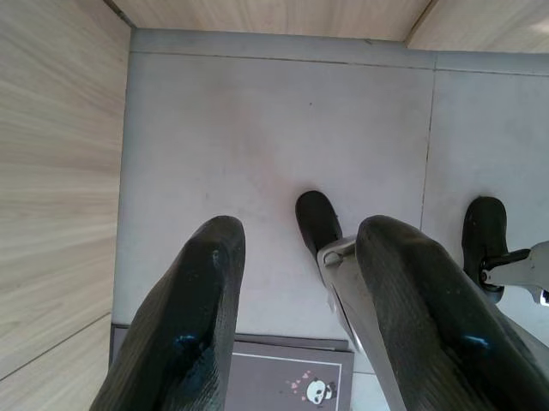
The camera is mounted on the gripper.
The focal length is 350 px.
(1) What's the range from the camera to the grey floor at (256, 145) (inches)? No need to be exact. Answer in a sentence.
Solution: The range from the camera to the grey floor at (256, 145) is 26 inches.
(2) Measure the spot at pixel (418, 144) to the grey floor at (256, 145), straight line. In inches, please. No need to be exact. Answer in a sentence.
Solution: Measured in 3D, the distance from the spot at pixel (418, 144) to the grey floor at (256, 145) is 12 inches.
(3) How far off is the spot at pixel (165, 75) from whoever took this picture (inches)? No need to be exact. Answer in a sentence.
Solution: The range from the camera to the spot at pixel (165, 75) is 26 inches.
